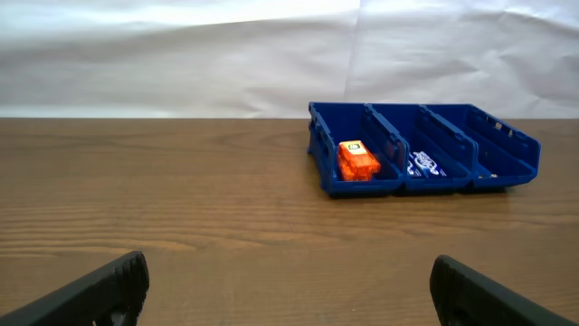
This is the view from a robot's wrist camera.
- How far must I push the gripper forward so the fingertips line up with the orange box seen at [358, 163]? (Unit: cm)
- ~29.1 centimetres
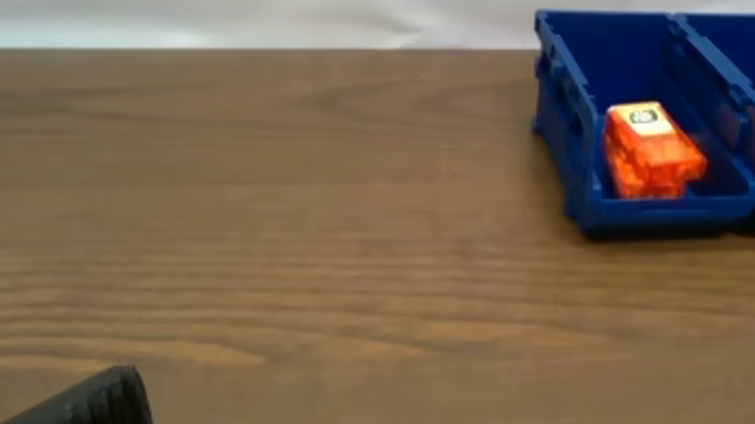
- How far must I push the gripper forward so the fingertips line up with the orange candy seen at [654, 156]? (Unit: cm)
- ~29.1 centimetres
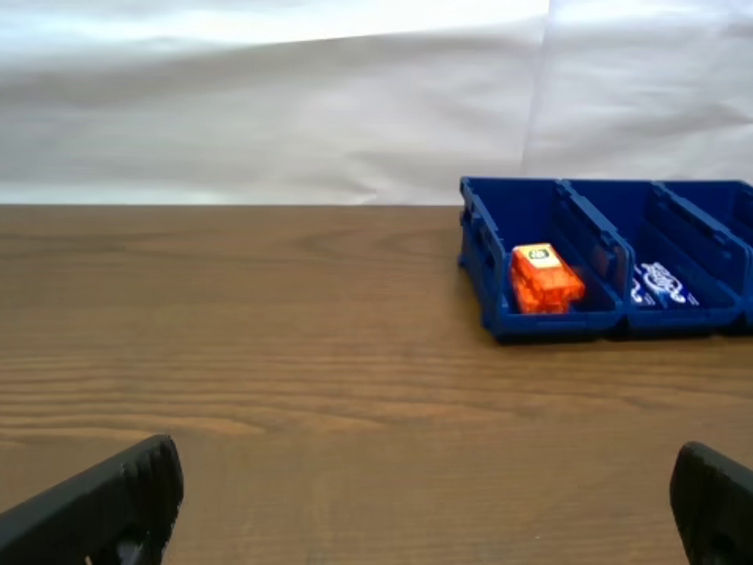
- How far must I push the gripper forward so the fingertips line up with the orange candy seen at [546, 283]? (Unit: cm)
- ~29.1 centimetres
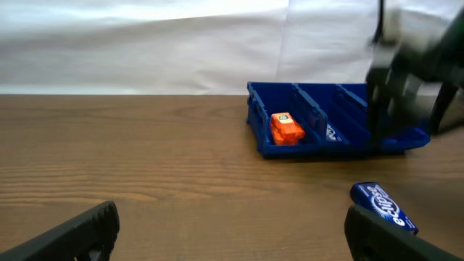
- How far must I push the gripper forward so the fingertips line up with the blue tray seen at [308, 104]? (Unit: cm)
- ~32.9 centimetres
